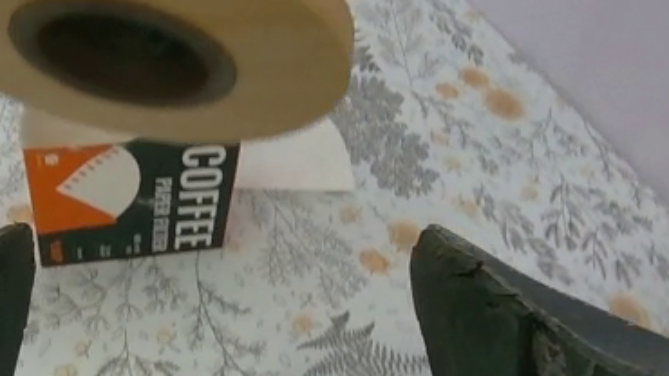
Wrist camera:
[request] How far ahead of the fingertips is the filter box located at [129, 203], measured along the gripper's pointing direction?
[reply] Roughly 19.0 cm.
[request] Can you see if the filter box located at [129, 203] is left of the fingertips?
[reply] Yes.
